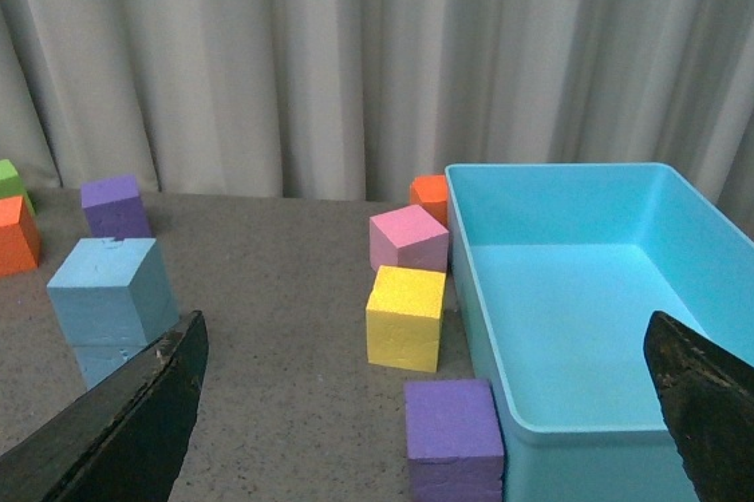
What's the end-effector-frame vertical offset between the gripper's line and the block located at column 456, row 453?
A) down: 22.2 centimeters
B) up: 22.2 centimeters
A
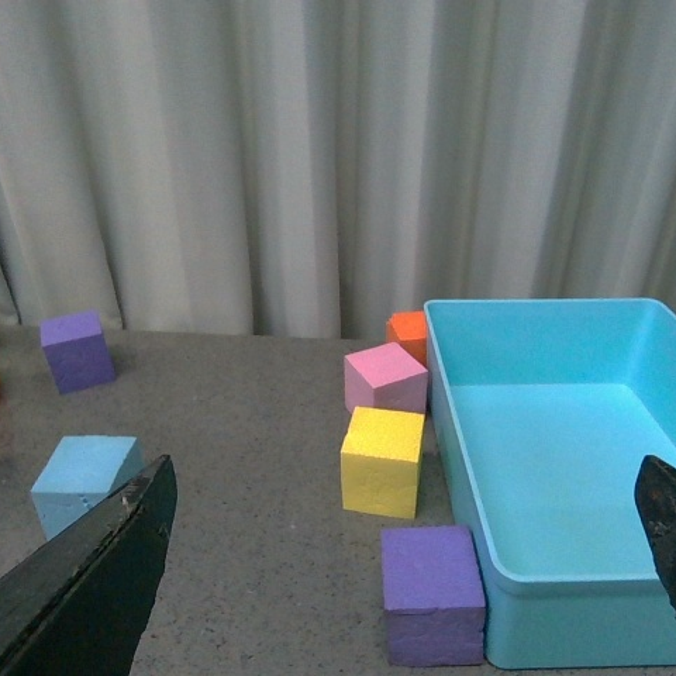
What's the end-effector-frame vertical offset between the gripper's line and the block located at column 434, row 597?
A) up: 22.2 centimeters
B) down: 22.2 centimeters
B
